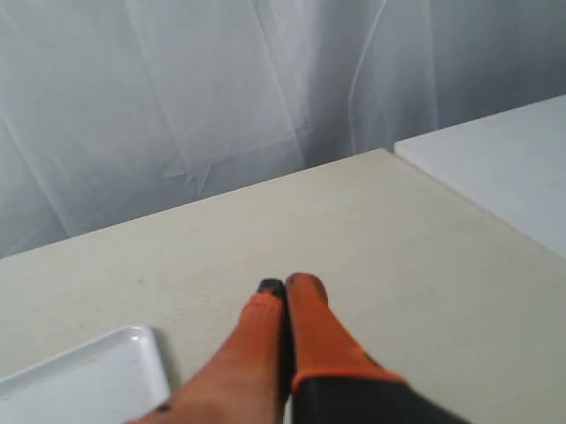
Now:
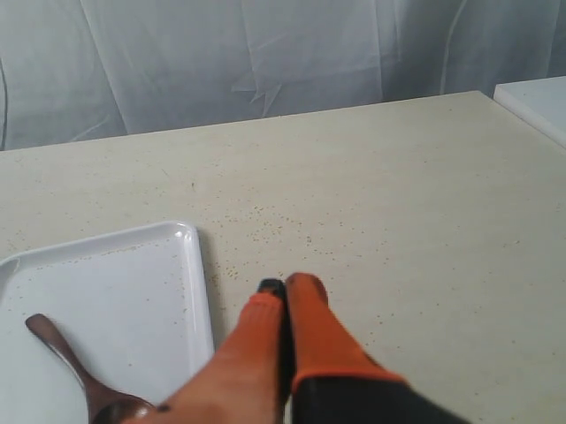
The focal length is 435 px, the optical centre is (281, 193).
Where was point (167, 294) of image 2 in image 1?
[133, 402]
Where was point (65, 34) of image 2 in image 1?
out of view
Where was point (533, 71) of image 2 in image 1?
[425, 121]
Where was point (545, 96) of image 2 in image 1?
[435, 149]
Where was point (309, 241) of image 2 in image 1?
hidden
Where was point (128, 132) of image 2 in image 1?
[68, 234]
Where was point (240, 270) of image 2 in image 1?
[198, 363]
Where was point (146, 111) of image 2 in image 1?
[82, 209]
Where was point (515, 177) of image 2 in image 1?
[419, 229]
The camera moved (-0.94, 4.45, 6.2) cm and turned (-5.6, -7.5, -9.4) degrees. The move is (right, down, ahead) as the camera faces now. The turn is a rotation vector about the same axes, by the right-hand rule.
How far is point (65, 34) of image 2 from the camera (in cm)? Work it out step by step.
In image 1: out of view, so can't triangulate
Depth by eye ≈ 70.1 cm
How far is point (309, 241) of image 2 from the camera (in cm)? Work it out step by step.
In image 1: hidden, so can't triangulate
Depth by eye ≈ 42.5 cm
